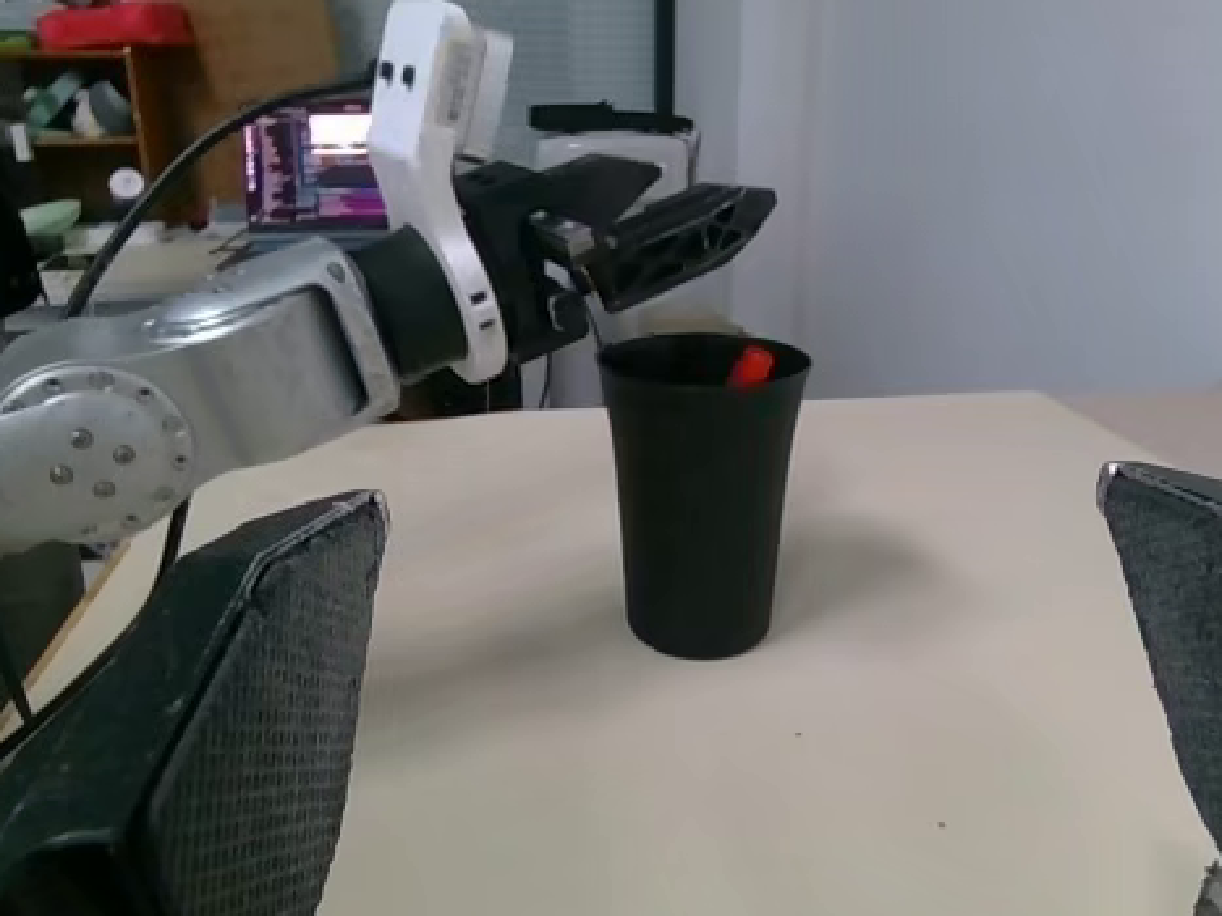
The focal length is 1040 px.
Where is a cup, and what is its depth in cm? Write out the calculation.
Location: (681, 598)
Edge pixels: (705, 336), (705, 658)
Apparent size = 658 - 336 = 322 px
Physical size ≈ 13.1 cm
Distance from the camera = focal length · physical size / apparent size = 1040 · 13.1 / 322 = 42.3 cm
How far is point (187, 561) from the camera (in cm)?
7.6
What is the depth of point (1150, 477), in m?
0.089
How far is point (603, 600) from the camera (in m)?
0.445
